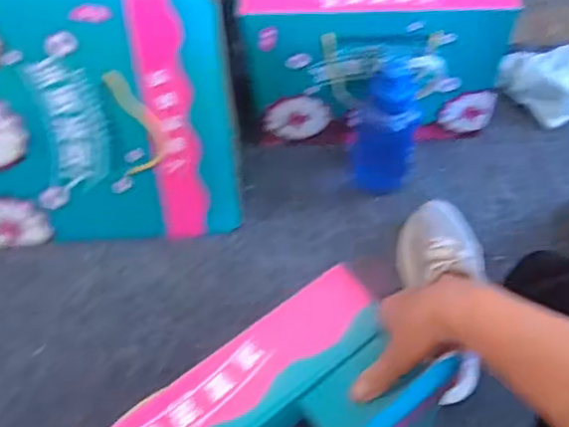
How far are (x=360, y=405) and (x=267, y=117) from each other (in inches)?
20.01

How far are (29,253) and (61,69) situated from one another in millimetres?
260

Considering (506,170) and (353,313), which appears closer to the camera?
(353,313)

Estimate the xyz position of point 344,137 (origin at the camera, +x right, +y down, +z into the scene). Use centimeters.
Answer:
(9.0, -11.3, 91.5)

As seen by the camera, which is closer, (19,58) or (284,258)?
(19,58)

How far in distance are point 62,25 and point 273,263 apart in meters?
0.38

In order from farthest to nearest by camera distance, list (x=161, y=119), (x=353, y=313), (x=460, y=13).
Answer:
(x=161, y=119)
(x=460, y=13)
(x=353, y=313)

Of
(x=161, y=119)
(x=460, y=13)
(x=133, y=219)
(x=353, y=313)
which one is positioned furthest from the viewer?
(x=133, y=219)

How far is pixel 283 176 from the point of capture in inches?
37.27

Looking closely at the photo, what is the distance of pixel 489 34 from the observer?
2.478 feet

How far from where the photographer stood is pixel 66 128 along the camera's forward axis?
0.80 m

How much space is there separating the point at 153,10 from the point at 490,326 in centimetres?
52.8

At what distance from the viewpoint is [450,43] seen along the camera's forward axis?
748 millimetres

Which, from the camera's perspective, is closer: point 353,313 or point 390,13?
point 353,313

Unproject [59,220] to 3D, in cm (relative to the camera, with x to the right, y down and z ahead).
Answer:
(-28.8, 0.6, 87.2)

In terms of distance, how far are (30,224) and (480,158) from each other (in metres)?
0.64

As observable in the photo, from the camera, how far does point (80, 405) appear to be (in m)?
0.78

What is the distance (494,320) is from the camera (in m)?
0.37

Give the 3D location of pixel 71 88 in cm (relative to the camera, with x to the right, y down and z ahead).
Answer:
(-24.7, -15.0, 77.2)

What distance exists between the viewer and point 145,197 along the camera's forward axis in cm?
86.9

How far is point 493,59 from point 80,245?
0.60 metres

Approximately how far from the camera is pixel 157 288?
83.5 centimetres

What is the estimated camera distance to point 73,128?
2.631ft
